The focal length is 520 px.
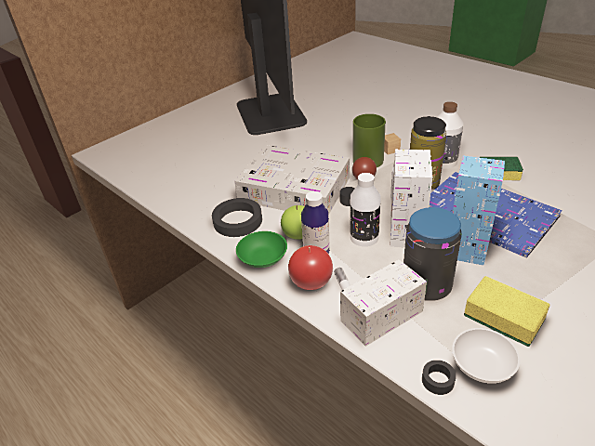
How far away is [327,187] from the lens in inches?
43.16

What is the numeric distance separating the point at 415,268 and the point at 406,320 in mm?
87

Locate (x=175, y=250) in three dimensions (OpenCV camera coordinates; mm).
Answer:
(-428, 96, 1807)

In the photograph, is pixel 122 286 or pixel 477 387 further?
pixel 122 286

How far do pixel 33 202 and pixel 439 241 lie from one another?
2.052 m

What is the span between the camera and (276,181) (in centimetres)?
112.5

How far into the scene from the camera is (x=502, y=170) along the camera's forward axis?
0.869 m

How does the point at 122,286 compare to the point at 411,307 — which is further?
the point at 122,286

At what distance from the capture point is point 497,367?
2.580ft

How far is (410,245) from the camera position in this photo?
2.797 feet

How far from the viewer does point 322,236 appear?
0.973m

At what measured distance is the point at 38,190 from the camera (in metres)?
2.378

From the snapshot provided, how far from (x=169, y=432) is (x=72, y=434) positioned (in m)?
0.271

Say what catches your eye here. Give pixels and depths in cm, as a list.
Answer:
- mug (369, 137): 119.2 cm
- box (477, 205): 89.1 cm
- jar (433, 249): 82.4 cm
- sponge (507, 310): 82.6 cm

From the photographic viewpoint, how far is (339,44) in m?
1.919

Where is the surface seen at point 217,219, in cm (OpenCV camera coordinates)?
(-16.9, -0.7, 108.6)

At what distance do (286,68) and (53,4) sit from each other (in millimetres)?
574
